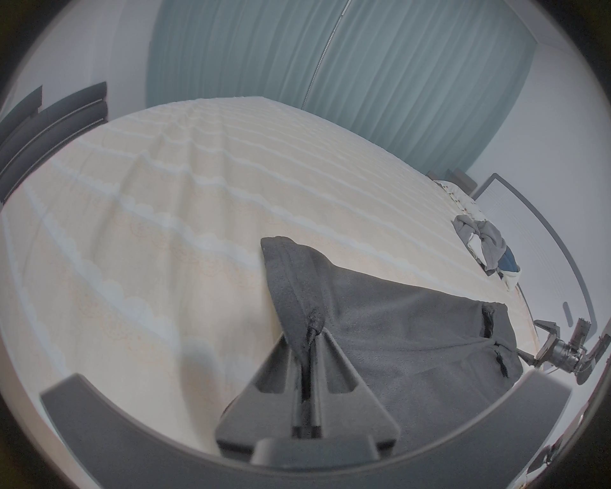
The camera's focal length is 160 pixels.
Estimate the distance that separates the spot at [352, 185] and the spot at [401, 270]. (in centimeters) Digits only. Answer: 19.0
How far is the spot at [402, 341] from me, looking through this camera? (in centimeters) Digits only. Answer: 12.2
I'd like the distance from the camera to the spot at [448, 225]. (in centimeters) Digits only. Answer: 44.9
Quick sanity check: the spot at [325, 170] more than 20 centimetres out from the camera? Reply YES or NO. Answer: YES.
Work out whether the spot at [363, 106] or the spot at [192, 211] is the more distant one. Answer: spot at [363, 106]
